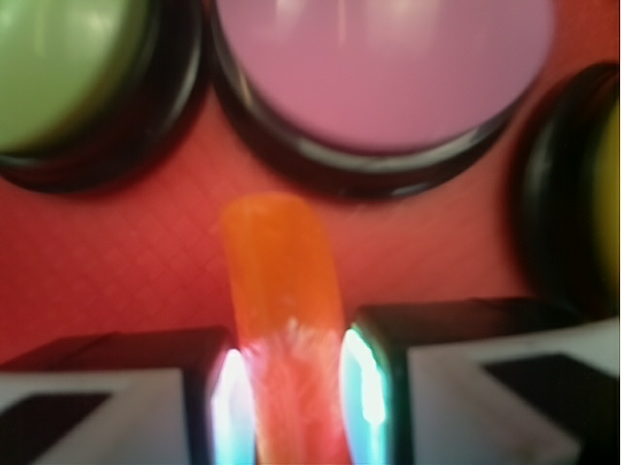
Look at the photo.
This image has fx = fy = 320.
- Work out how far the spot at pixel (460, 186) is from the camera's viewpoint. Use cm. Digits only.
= 10.5
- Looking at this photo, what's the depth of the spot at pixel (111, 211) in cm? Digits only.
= 10.9
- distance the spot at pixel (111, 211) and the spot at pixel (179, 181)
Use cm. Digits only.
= 2.7
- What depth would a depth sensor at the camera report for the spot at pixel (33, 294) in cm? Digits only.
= 11.0
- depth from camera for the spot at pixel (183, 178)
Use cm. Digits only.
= 10.7
